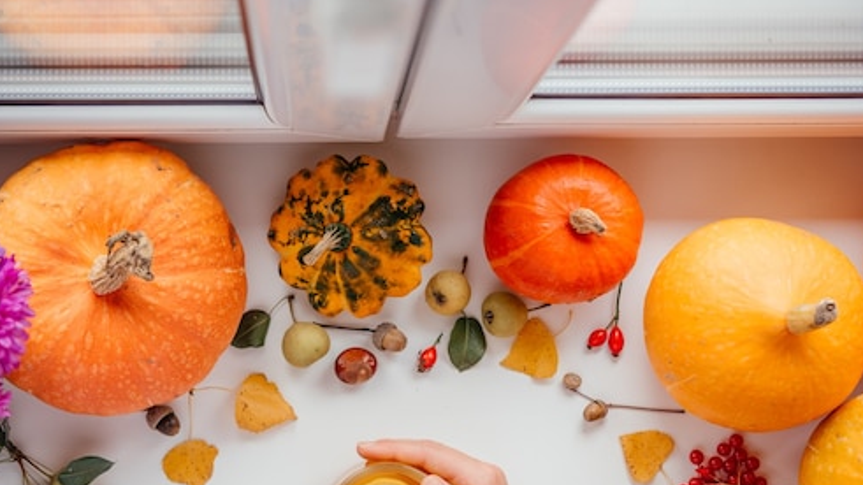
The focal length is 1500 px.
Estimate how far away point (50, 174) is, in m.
1.06
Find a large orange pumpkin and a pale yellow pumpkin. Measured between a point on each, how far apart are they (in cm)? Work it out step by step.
Large orange pumpkin: pixel (120, 275), depth ≈ 99.5 cm
Pale yellow pumpkin: pixel (756, 324), depth ≈ 107.1 cm
Gap across the image ≈ 44.1 cm
Depth gap = 107.1 - 99.5 = 7.6 cm
Total distance = sqrt(gap across the image^2 + depth gap^2) = sqrt(44.1^2 + 7.6^2) = 44.8 cm
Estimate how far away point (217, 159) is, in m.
1.16
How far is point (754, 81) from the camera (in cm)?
103.6
